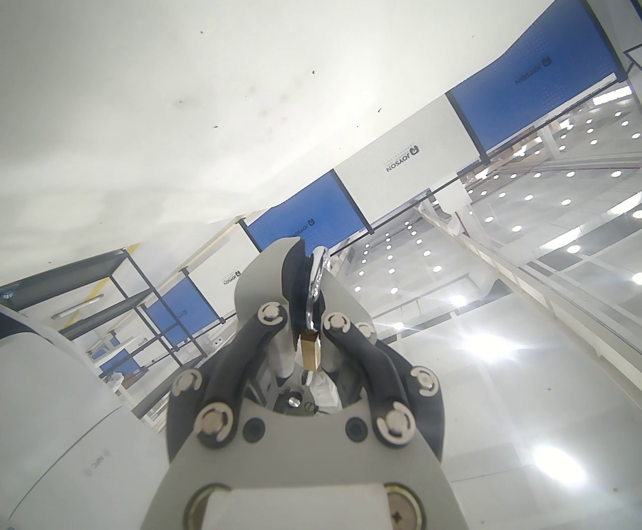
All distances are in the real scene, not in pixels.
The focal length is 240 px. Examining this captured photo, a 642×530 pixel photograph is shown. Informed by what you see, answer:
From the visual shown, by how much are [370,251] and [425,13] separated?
7.284 meters

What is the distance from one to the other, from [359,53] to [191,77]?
0.129 metres

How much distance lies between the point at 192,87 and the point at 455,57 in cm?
37.9

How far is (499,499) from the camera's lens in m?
3.883

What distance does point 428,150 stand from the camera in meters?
2.638

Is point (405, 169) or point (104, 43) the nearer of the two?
point (104, 43)

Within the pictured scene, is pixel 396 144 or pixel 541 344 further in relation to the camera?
pixel 541 344

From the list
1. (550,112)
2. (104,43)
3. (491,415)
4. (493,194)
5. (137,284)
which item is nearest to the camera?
(104,43)

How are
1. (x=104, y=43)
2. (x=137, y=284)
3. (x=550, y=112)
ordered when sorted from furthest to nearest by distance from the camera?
(x=137, y=284)
(x=550, y=112)
(x=104, y=43)

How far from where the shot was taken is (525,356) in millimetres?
4285

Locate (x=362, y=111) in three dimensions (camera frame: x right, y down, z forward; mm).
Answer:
(66, -199, 306)

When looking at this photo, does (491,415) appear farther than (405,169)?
Yes

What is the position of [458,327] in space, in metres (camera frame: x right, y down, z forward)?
(2.945, 1.256, 4.700)

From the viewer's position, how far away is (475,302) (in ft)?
16.497

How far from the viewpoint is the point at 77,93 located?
3.10 inches

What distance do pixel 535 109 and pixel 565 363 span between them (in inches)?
174.01

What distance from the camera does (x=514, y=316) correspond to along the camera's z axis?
14.502 feet

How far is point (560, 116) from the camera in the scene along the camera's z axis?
7.129ft

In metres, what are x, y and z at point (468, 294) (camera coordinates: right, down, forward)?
(3.479, 0.647, 5.200)

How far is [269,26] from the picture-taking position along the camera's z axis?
102 mm

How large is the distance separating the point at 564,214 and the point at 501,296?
1910 mm

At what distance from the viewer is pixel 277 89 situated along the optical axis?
151 mm

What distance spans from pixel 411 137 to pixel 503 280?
13.057 ft
